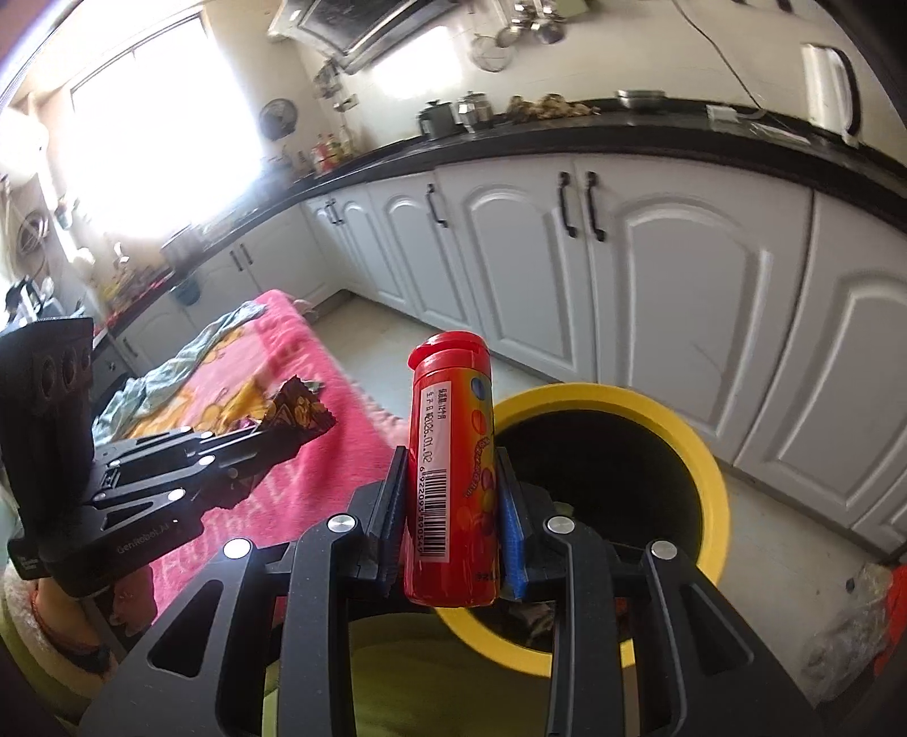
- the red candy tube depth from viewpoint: 9.4 cm
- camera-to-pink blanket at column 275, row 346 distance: 52.2 cm
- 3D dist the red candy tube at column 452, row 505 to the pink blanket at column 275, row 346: 52.3 cm
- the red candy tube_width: 2.7 cm
